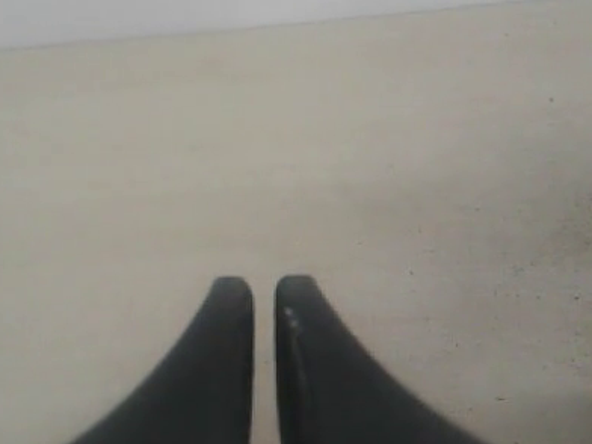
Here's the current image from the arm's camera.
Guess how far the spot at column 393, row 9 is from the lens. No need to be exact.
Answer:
585 mm
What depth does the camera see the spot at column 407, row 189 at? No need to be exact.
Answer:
400 mm
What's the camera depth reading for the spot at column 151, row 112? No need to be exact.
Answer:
490 mm
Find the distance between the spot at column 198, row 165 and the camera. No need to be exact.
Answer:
435 mm
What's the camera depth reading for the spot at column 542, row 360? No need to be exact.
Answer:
306 mm
